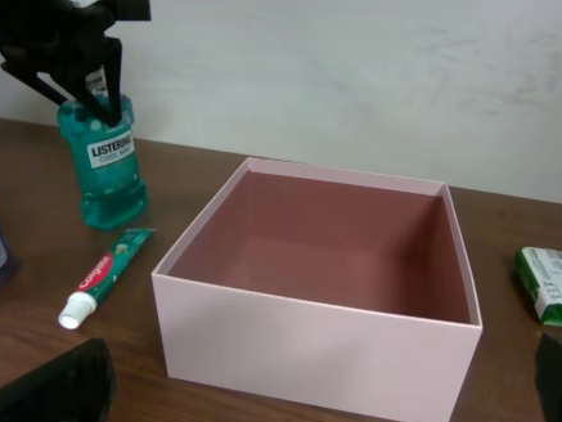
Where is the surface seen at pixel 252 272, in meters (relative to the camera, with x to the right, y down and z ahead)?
(-0.026, 0.059, 0.405)

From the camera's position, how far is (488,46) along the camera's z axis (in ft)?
1.630

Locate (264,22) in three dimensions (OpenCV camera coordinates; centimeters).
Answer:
(-2.2, -25.8, 57.1)

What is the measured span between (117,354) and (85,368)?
254 mm

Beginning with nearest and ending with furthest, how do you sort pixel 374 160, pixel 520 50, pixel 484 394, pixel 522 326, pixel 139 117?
pixel 484 394 < pixel 522 326 < pixel 520 50 < pixel 374 160 < pixel 139 117

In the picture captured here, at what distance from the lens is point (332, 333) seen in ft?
0.822

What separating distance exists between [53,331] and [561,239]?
532 millimetres

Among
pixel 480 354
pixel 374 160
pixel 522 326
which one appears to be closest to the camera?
pixel 480 354

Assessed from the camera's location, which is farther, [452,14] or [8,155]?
[8,155]

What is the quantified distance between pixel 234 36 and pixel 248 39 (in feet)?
0.070

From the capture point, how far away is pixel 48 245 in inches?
17.37

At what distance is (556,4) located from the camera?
0.454 metres

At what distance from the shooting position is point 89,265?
1.352 ft

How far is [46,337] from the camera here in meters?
0.330

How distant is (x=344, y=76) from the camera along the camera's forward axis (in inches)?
22.42

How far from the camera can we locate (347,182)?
0.399 m

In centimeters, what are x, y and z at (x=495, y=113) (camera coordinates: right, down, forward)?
(28.5, -12.9, 53.0)

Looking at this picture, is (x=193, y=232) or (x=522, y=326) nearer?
(x=193, y=232)

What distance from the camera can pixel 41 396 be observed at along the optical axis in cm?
7.5

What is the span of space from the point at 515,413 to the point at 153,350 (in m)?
0.262

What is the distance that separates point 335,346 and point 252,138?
17.92 inches

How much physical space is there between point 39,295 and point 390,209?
0.323 metres

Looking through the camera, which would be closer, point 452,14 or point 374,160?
point 452,14
